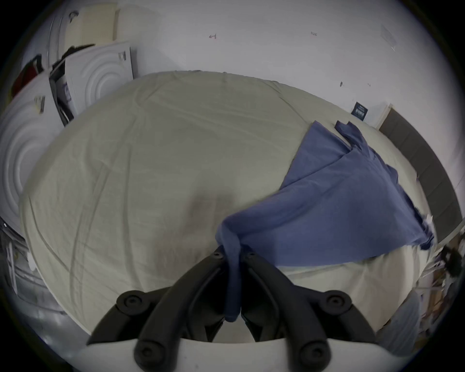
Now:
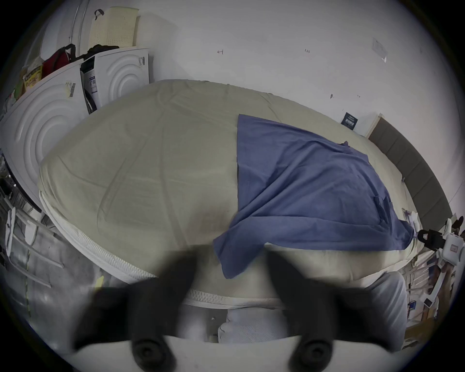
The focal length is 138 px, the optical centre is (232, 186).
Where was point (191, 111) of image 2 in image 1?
[170, 114]
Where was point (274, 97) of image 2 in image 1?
[283, 86]
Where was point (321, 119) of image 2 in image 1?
[341, 114]
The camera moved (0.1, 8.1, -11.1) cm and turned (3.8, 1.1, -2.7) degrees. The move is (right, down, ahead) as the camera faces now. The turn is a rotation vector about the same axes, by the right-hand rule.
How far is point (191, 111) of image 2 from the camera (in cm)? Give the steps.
In image 1: (170, 114)
Lens distortion: too large to triangulate
Depth by eye ≈ 32.3 cm
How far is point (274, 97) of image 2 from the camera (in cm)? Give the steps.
In image 1: (283, 86)
Lens distortion: too large to triangulate
Depth by eye ≈ 51.1 cm
